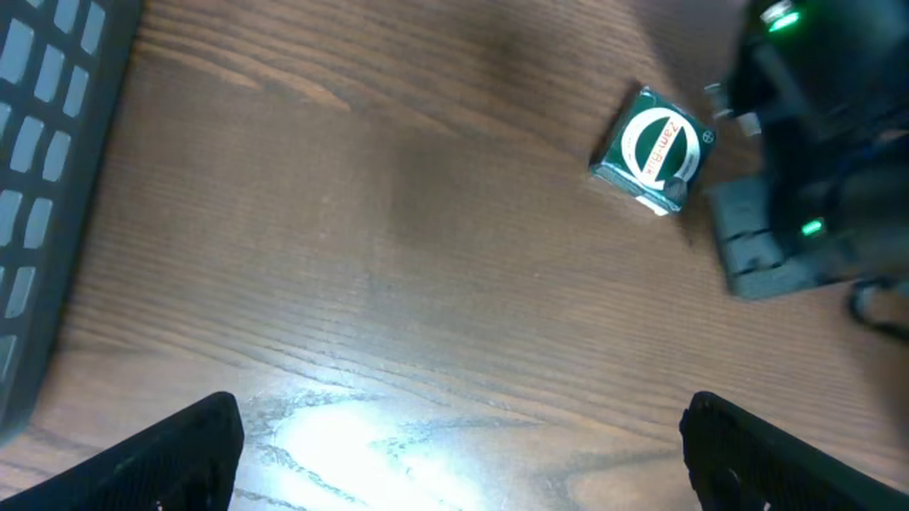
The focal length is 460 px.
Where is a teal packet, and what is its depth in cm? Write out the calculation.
Pixel: (651, 158)
Opposite edges: (630, 194), (682, 111)
Size in the image = sqrt((682 - 630)^2 + (194 - 111)^2) = 98 px
Actual size ≈ 6.6 cm
Distance = focal length * actual size / size in the image = 460 * 6.6 / 98 = 31.0 cm
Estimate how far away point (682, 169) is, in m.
0.311
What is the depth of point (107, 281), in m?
0.288
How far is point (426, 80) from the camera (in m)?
0.320
